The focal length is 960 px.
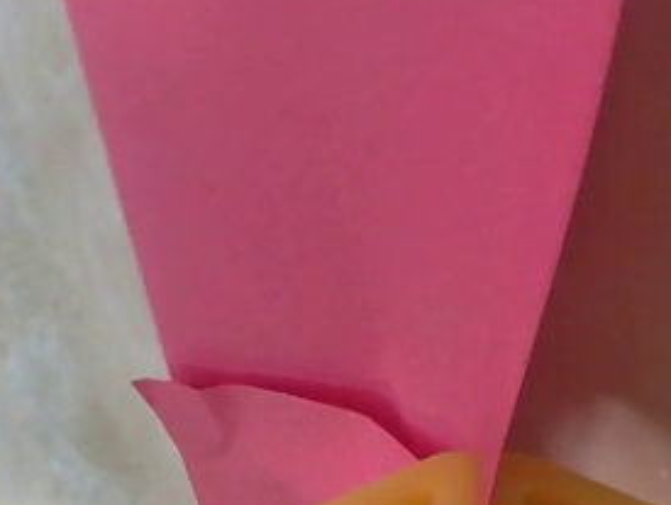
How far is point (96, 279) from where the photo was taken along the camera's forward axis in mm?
195

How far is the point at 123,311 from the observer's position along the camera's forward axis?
191mm

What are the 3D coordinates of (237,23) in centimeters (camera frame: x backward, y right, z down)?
(-12.8, -1.3, -3.0)

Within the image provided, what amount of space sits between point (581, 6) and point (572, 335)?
37 mm

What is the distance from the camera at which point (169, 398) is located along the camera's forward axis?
18.4 centimetres

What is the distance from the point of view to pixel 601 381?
0.343 ft

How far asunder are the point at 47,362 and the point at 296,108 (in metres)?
0.128

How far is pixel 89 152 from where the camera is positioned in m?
0.179

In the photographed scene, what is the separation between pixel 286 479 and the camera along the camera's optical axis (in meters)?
0.161

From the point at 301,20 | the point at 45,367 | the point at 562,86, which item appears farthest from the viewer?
the point at 45,367

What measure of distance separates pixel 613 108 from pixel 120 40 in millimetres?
85

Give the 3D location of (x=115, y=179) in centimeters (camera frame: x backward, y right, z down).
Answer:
(-16.8, -3.6, -1.3)

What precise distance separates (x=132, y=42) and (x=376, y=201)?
51 mm

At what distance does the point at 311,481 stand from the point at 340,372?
2.4 cm

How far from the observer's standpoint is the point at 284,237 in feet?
0.454

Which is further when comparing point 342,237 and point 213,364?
point 213,364

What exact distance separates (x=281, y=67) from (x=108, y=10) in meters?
0.038

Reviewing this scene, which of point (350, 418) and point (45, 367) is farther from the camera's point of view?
point (45, 367)

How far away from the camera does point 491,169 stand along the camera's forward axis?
10.5 cm

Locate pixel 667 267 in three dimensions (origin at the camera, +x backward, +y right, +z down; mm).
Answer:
(-92, 33, 2)

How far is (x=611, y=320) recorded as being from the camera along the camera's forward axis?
0.329 ft

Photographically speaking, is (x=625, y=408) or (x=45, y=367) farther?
(x=45, y=367)

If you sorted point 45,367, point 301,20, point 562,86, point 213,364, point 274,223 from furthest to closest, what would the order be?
1. point 45,367
2. point 213,364
3. point 274,223
4. point 301,20
5. point 562,86
